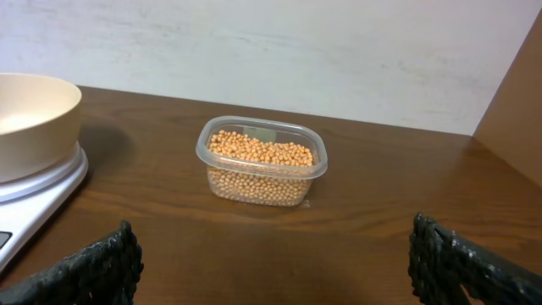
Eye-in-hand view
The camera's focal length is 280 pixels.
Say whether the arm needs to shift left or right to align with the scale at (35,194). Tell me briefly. Left, as far as I can tell.
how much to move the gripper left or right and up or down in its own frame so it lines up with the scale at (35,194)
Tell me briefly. Move 24.3 cm left and 8.7 cm down.
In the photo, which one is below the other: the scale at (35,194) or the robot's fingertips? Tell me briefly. In the photo, the robot's fingertips are below the scale at (35,194).
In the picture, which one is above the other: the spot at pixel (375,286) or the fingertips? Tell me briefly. In the picture, the fingertips are above the spot at pixel (375,286).
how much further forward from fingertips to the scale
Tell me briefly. Around 16.4 cm forward.
